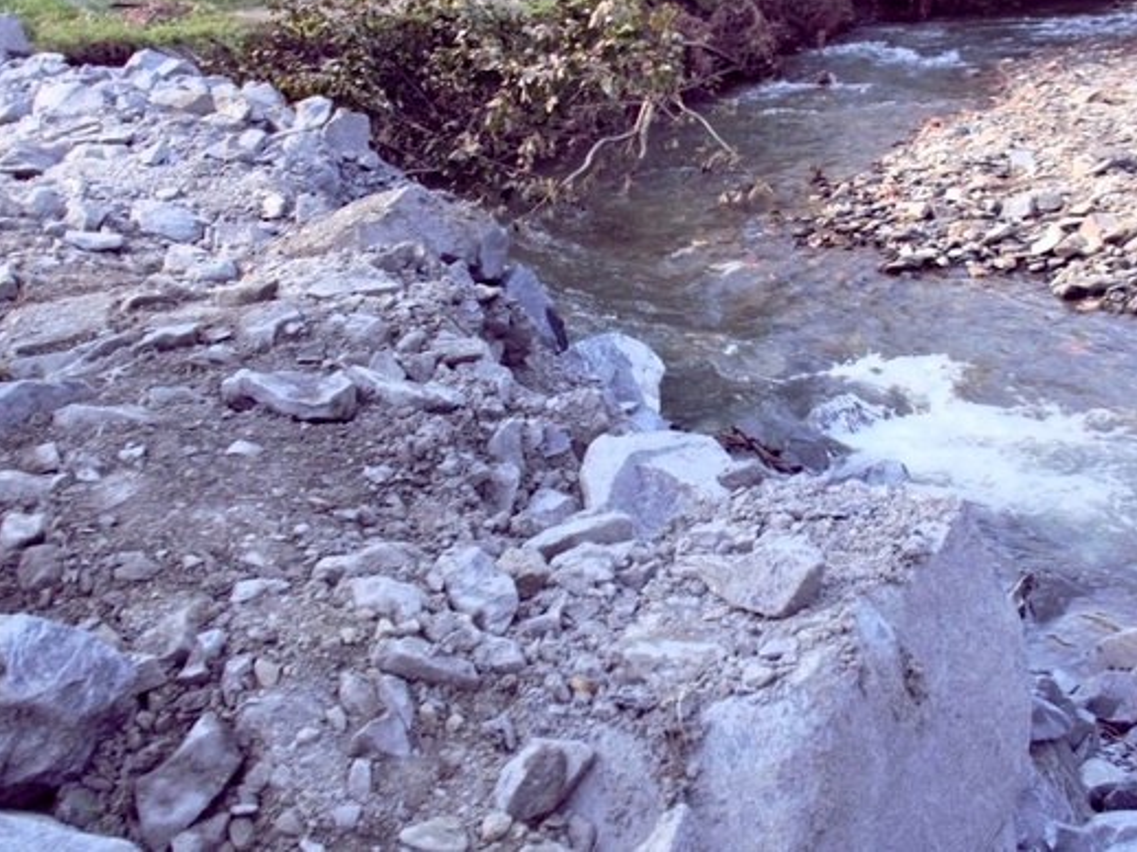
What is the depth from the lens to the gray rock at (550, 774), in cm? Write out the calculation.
Edge pixels: (574, 739), (513, 819)
True span across the view ~ 20.5 cm
Span in the image = sqrt((574 - 513)**2 + (819 - 739)**2) = 101 px
Focal length ~ 1270 px
Depth = focal length * true span / span in the image = 1270 * 20.5 / 101 = 257.8 cm
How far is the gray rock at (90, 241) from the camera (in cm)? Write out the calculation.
Edge pixels: (62, 239), (126, 241)
True span across the view ~ 30.4 cm
Span in the image = sqrt((126 - 62)**2 + (241 - 239)**2) = 64 px
Depth = focal length * true span / span in the image = 1270 * 30.4 / 64 = 603.2 cm
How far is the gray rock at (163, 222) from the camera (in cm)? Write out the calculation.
Edge pixels: (131, 212), (203, 232)
True span across the view ~ 38.5 cm
Span in the image = sqrt((203 - 131)**2 + (232 - 212)**2) = 75 px
Depth = focal length * true span / span in the image = 1270 * 38.5 / 75 = 651.9 cm
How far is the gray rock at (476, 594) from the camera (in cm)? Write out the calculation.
Edge pixels: (444, 553), (511, 622)
True span across the view ~ 24.1 cm
Span in the image = sqrt((511 - 444)**2 + (622 - 553)**2) = 96 px
Depth = focal length * true span / span in the image = 1270 * 24.1 / 96 = 318.8 cm
